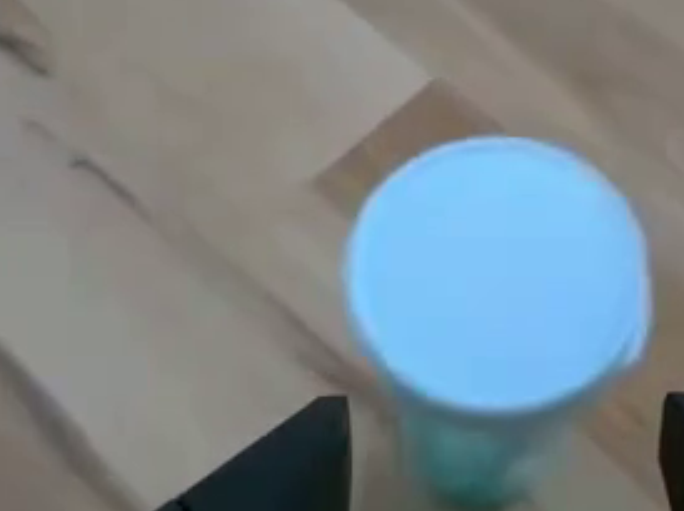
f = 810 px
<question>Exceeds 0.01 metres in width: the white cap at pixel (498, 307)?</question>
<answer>yes</answer>
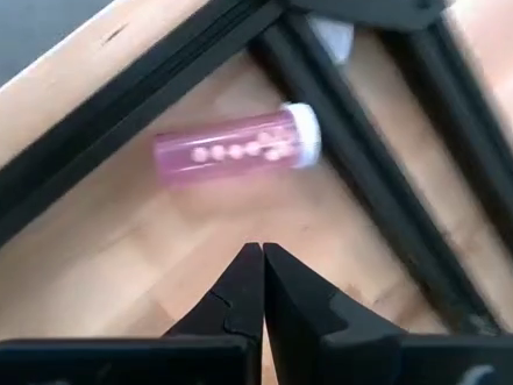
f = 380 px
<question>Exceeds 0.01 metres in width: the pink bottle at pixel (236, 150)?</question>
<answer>yes</answer>
